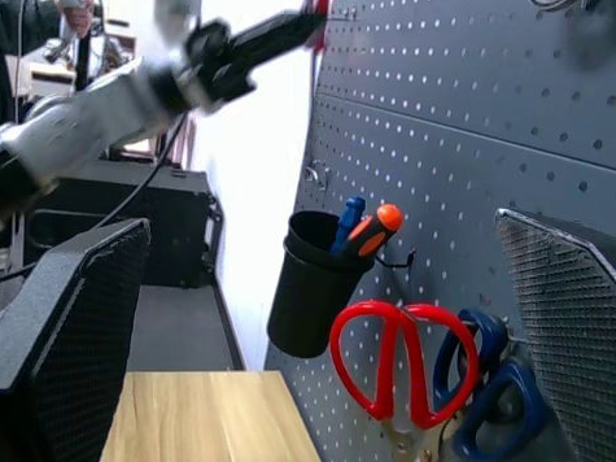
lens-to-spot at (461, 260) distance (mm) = 399
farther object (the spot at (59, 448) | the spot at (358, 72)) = spot at (358, 72)
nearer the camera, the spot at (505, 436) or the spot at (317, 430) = spot at (505, 436)
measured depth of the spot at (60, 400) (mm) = 65
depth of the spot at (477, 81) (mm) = 386
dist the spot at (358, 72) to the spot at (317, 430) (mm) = 441
